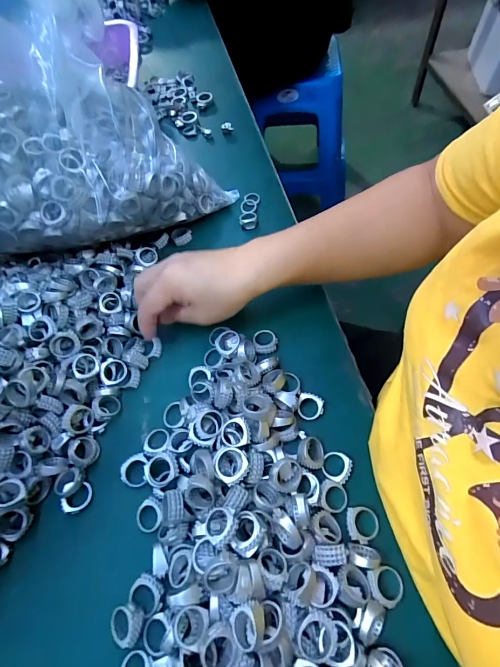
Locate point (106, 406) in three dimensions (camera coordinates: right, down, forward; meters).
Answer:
(-0.136, 0.065, 0.366)

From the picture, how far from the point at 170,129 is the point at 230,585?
21.99 inches

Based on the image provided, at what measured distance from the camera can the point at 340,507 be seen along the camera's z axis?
30.5cm

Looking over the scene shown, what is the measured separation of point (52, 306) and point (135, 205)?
0.417ft

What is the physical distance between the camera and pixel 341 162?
119.8 cm

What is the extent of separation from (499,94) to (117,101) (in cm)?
125.6

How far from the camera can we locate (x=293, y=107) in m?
0.976

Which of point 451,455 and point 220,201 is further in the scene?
point 220,201

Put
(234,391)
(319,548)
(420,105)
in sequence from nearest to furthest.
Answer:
(319,548) < (234,391) < (420,105)

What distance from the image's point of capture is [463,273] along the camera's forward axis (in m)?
0.202

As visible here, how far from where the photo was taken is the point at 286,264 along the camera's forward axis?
320mm

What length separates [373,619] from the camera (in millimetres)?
267

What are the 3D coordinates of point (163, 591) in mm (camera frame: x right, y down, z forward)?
(-62, 184, 295)

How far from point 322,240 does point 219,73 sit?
45.8 centimetres

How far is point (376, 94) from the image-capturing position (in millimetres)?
1461

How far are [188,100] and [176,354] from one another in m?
0.430

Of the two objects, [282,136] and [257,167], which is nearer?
[257,167]

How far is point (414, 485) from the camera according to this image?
243 mm

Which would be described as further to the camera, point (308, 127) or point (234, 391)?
point (308, 127)

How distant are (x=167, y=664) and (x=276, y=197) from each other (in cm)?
43.4

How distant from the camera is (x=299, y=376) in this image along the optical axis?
0.354 m

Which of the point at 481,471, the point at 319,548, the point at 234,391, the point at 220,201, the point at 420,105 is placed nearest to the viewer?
the point at 481,471

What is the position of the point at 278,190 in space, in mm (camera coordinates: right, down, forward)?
(36, -183, 451)
